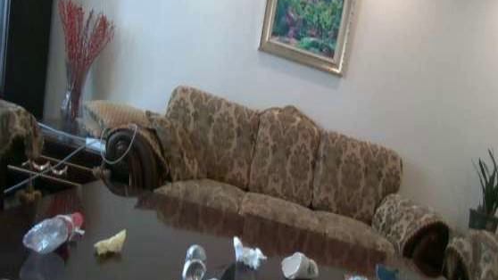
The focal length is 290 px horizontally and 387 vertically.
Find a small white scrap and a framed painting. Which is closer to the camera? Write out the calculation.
Small white scrap: at (112, 244), depth: about 78.6 cm
Framed painting: at (310, 4), depth: about 266.5 cm
Compare the depths: 78.6 < 266.5
Closer to the camera: small white scrap
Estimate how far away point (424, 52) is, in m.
2.783
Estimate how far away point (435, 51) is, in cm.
279.0
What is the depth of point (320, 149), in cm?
250.7
